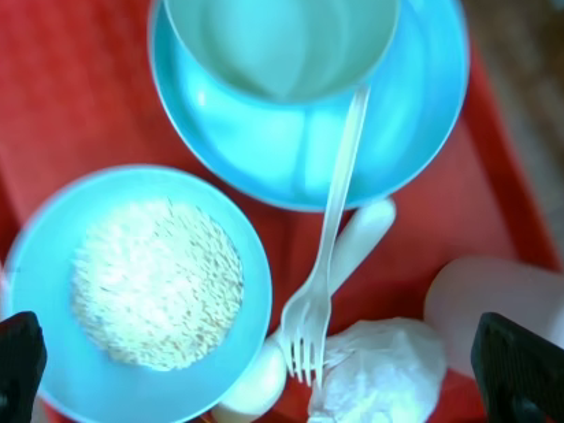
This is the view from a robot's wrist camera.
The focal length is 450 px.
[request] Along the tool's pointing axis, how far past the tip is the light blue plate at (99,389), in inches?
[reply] About 3.1 inches, forward only.
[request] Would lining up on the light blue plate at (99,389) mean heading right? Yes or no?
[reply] no
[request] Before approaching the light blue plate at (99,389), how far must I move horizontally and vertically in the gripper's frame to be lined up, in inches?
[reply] It's 3.1 inches left and 4.6 inches down.
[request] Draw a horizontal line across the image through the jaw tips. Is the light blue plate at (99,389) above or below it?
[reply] In the image, the light blue plate at (99,389) is below the jaw tips.
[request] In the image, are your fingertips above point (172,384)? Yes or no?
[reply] Yes.
